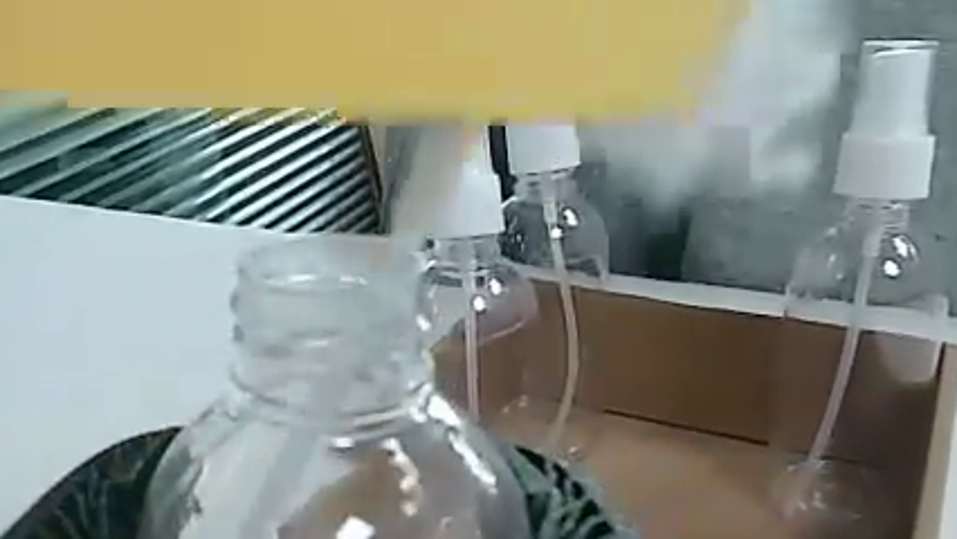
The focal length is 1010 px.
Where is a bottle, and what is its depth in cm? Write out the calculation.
Position in the image: (866, 277)
Endpoints: (826, 521), (913, 42)
Span in the image = √((913 - 826)² + (521 - 42)²) = 487 px
Physical span ≈ 15.7 cm
Distance = focal length × physical span / span in the image = 1010 × 15.7 / 487 = 32.6 cm
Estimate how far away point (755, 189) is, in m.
0.501
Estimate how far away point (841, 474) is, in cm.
34.1
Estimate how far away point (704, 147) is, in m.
0.507
